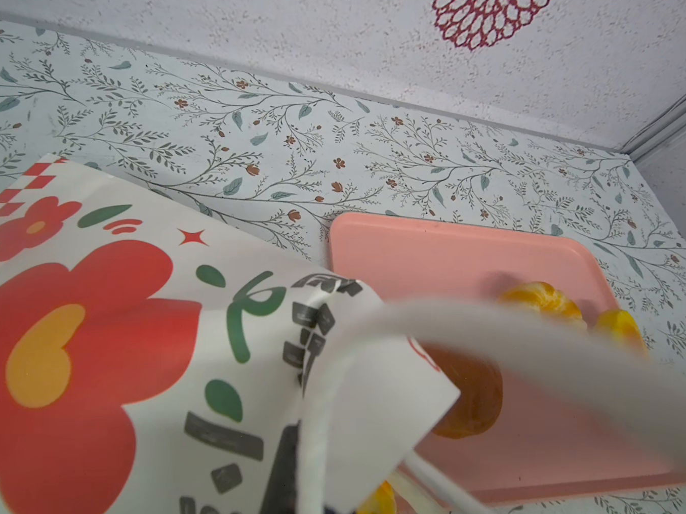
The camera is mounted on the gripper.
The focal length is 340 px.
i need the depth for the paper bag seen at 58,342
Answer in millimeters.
Roughly 138mm.
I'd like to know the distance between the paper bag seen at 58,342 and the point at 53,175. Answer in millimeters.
Roughly 176mm.
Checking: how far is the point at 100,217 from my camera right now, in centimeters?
Roughly 21cm.
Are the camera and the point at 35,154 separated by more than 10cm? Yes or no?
Yes.
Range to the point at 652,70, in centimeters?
Roughly 62cm.
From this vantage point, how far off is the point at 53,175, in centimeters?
Roughly 24cm.
